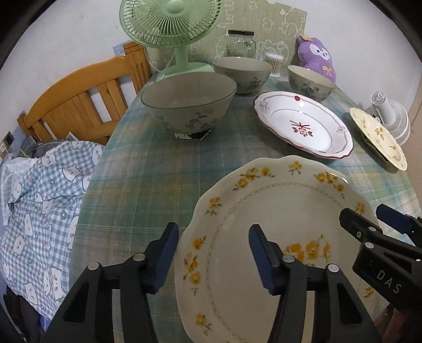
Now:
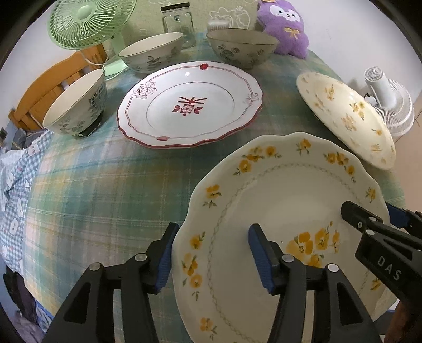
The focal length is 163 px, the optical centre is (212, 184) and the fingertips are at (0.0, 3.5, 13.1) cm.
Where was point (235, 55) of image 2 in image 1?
[314, 92]
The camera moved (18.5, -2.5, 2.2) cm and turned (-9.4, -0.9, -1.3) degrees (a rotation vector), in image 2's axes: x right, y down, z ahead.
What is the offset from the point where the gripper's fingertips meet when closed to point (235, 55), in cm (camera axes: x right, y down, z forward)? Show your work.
Same point in image 1: (314, 92)
Lens distortion: too large to triangulate
Depth by eye: about 19.0 cm
Right of the camera: about 3.4 cm
Down from the camera: about -19.8 cm
Offset = (right, down, depth) - fingertips = (3.4, -19.8, 19.0) - (0.0, 3.5, 13.1) = (3.4, -23.3, 5.9) cm
Between the fingers? no
